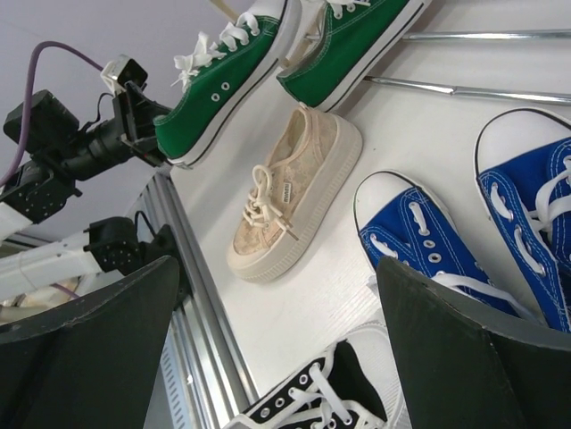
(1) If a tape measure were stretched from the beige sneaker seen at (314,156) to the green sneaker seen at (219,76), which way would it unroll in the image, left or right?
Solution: Left
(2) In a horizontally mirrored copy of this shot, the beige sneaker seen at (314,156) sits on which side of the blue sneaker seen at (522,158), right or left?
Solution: Right
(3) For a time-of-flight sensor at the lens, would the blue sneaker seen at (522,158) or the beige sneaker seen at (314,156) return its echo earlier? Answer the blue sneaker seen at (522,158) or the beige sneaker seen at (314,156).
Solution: The blue sneaker
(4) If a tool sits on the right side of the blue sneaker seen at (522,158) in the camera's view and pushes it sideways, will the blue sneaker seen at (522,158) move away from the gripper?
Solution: No
